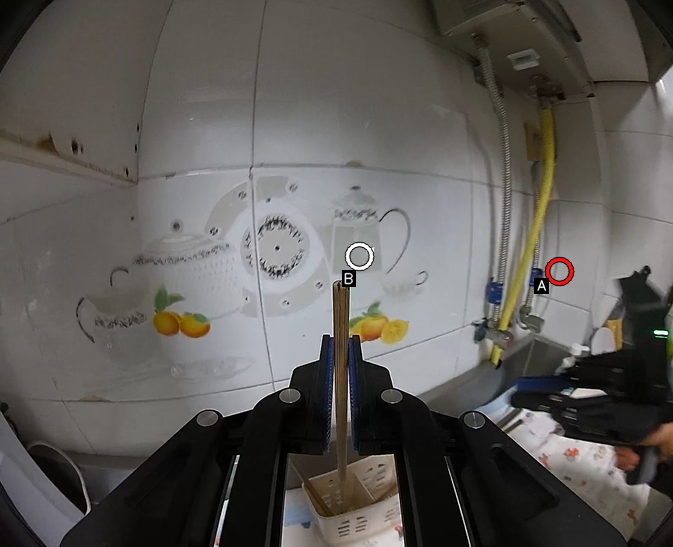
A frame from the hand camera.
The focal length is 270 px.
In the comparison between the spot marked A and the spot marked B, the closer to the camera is the spot marked B.
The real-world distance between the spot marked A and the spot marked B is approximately 54.4 cm.
